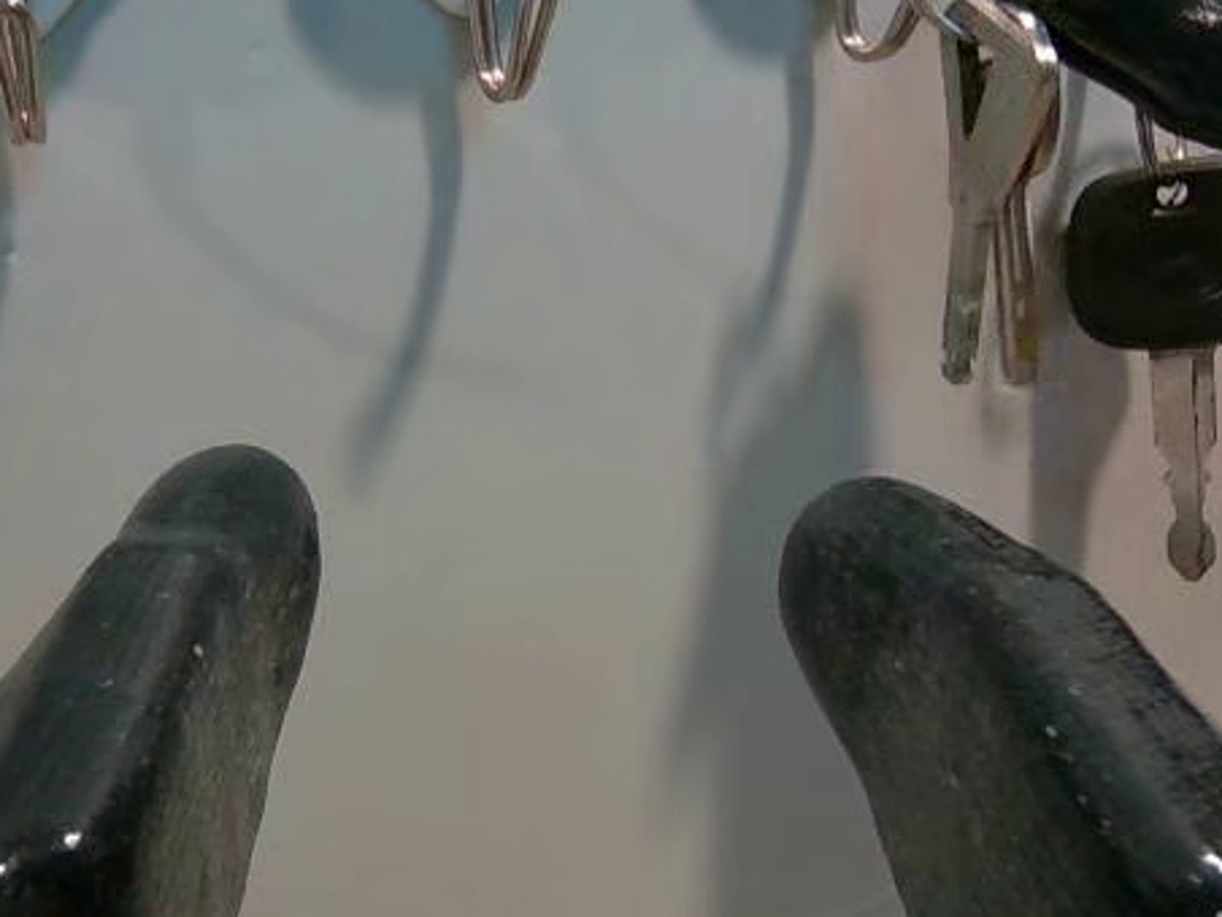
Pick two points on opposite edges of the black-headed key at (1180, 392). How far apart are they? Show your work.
Actual span ≈ 8.0 cm
Edge pixels: (1180, 163), (1180, 569)
Span in the image = 569 - 163 = 406 px
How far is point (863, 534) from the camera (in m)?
0.090
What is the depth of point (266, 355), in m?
0.155
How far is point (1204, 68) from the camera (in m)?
0.136
